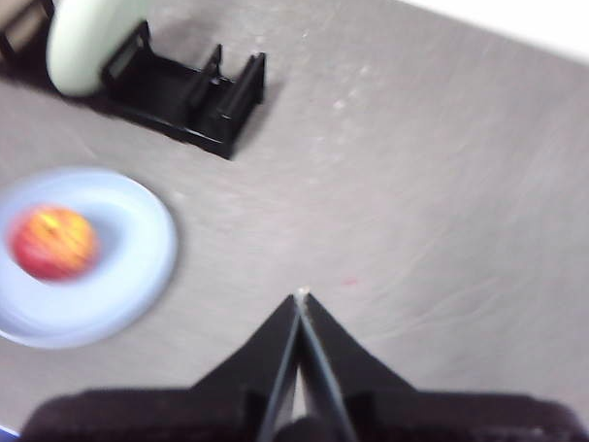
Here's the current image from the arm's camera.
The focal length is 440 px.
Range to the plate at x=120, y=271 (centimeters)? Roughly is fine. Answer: About 48 cm from the camera.
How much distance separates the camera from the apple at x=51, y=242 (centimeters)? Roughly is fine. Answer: 41 cm.
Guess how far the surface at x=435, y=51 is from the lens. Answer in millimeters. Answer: Looks like 712 mm.
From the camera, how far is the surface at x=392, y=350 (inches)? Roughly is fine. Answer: Around 19 in.
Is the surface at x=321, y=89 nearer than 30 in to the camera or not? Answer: Yes
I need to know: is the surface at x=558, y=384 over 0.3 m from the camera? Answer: Yes
